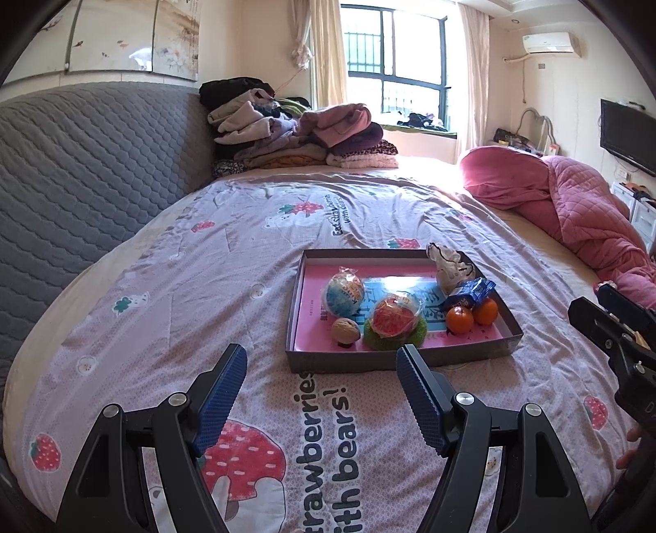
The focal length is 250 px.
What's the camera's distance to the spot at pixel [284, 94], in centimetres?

211.8 cm.

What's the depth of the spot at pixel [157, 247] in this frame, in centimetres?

50.0 cm.

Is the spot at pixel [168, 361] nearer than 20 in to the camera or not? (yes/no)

Yes.

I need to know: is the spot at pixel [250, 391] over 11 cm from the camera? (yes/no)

Yes.

